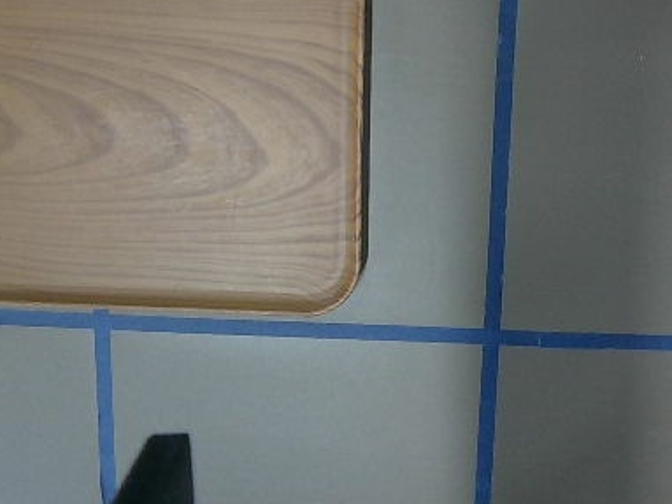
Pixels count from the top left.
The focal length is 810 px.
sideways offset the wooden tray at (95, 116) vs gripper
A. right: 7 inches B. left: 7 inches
B
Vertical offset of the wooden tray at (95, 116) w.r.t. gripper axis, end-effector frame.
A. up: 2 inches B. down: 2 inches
A
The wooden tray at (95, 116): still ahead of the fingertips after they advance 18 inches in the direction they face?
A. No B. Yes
A
